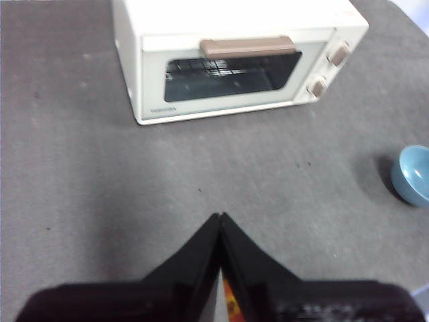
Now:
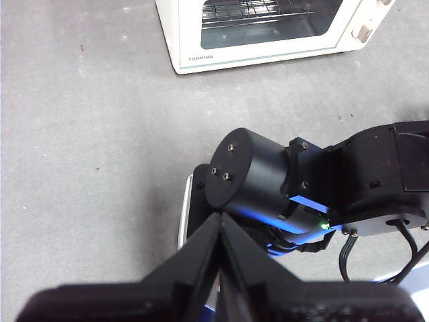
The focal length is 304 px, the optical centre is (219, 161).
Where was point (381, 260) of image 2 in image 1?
hidden
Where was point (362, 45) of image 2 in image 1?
[317, 99]
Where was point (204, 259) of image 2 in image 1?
on the gripper
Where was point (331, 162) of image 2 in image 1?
moved
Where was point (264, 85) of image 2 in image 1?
[226, 134]
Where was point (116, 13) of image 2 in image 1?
[75, 60]
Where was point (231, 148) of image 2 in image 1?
moved
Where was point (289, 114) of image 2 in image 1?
[251, 163]
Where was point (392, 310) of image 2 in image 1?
on the gripper
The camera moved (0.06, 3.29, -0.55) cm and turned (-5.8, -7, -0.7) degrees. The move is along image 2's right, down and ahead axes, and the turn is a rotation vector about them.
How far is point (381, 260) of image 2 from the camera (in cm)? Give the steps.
Same point in image 1: hidden, so can't triangulate
Depth: about 43.0 cm
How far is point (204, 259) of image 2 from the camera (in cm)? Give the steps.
Same point in image 1: it moves with the camera, so can't triangulate
Depth: about 9.0 cm
